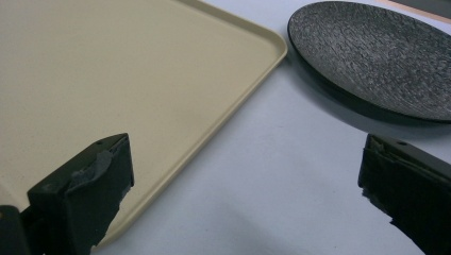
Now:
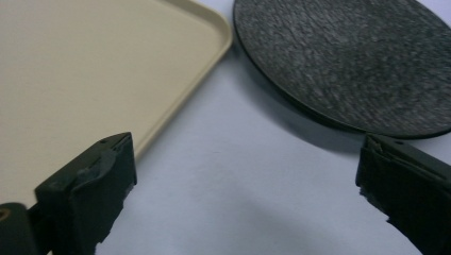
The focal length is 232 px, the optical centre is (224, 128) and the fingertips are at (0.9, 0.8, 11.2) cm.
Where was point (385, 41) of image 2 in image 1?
[413, 59]
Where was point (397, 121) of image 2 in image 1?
[429, 111]
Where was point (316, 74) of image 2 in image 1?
[356, 78]
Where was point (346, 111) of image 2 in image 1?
[384, 102]
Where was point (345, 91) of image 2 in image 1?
[381, 91]
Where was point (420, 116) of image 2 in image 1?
[449, 109]
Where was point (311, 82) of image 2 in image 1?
[352, 82]
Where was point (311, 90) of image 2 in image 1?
[353, 87]
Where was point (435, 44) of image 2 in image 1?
out of view
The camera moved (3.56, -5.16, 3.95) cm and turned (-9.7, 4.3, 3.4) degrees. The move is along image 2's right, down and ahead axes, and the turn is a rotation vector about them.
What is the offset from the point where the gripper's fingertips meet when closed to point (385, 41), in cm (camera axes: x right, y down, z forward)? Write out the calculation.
Match in image 1: (413, 59)
Lens distortion: small
With the camera's turn undone = (413, 59) rotated by (9.7, -4.3, -3.4) degrees = (392, 8)
Parallax in y = 8 - 41 = -33 px
Pixels from centre = 8 - 128 = -120 px
Depth = (focal length * move down - pixels from centre * move ahead) / parallax = (232 * (-5.16) - (-120) * 3.95) / (-33) = (-1197.12 - (-474)) / (-33) = -723.12 / (-33) = 21.9 cm
Right of the camera ~ 15.4 cm
Down from the camera ~ -8.3 cm
Offset = (right, down, depth) - fingertips = (15.4, -8.3, 21.9) - (0.9, 0.8, 11.2) = (14.5, -9.1, 10.7) cm
Would the fingertips close on that exact spot? no
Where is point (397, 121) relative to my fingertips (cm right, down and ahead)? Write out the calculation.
Match in image 1: (429, 111)
Lens distortion: small
With the camera's turn undone = (429, 111) rotated by (9.7, -4.3, -3.4) degrees = (403, 61)
Parallax in y = 61 - 121 = -60 px
Pixels from centre = 61 - 128 = -67 px
Depth = (focal length * move down - pixels from centre * move ahead) / parallax = (232 * (-5.16) - (-67) * 3.95) / (-60) = (-1197.12 - (-264.65)) / (-60) = -932.47 / (-60) = 15.5 cm
Right of the camera ~ 11.7 cm
Down from the camera ~ -0.4 cm
Offset = (right, down, depth) - fingertips = (11.7, -0.4, 15.5) - (0.9, 0.8, 11.2) = (10.8, -1.2, 4.3) cm
Would the fingertips close on that exact spot? no
